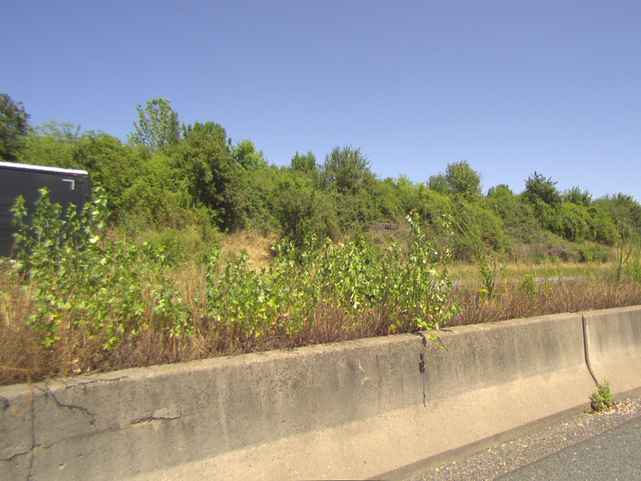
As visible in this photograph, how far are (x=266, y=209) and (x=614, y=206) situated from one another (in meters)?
50.8

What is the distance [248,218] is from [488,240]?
73.7ft

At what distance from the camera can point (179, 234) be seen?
2228 cm

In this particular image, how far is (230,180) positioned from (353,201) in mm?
9953

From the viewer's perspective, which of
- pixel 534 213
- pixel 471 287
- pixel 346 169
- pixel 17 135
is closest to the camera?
pixel 471 287

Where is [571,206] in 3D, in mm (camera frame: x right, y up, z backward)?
(31456, 4099, -47478)

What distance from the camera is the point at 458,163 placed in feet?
135

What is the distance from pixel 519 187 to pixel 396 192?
775 inches

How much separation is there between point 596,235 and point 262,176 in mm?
43592

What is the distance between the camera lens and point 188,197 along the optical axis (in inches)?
1059

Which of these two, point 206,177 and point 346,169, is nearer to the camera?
point 206,177

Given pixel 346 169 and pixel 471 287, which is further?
pixel 346 169

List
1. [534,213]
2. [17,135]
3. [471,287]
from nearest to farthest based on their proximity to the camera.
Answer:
1. [471,287]
2. [17,135]
3. [534,213]

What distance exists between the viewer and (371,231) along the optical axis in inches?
1248

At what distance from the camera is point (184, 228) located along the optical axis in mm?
25431

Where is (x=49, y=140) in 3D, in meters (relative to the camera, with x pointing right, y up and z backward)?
(-15.03, 5.36, -23.11)

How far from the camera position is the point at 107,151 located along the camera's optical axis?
2467 cm

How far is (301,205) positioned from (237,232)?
4.84 metres

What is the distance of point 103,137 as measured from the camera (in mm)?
25192

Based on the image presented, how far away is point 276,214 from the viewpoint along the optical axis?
24.7 meters

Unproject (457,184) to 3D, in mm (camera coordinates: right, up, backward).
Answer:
(14907, 5872, -41903)

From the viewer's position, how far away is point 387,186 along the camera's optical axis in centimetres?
3523

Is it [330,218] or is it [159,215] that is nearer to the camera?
[159,215]
